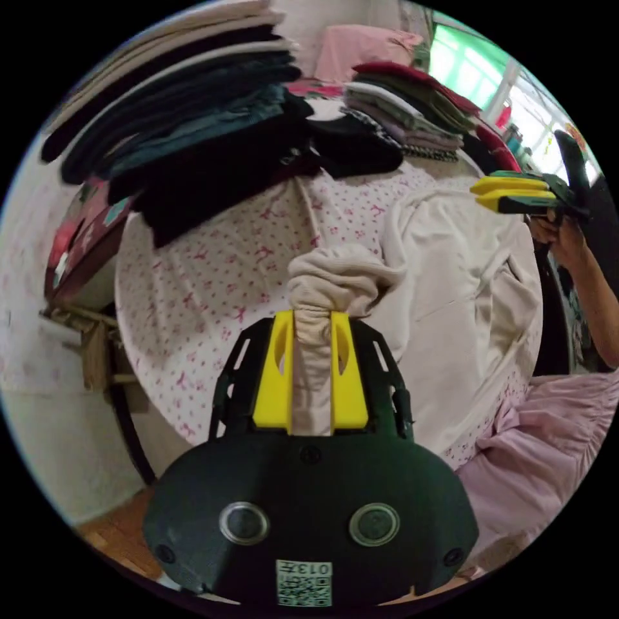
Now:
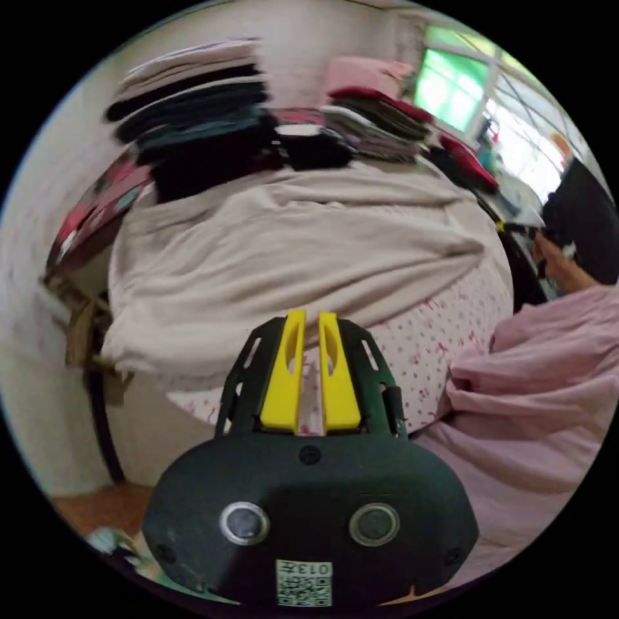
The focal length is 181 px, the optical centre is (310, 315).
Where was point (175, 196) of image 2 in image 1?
[178, 229]
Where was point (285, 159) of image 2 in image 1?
[322, 161]
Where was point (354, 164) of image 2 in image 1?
[403, 166]
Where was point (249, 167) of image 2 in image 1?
[275, 177]
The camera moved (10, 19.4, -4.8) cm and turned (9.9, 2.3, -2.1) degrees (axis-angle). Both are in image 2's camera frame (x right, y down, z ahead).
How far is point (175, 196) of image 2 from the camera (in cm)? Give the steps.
Match in image 1: (178, 229)
Lens distortion: too large to triangulate
Depth ≈ 35.0 cm
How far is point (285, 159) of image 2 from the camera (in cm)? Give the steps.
Match in image 1: (322, 161)
Lens distortion: too large to triangulate
Depth ≈ 44.1 cm
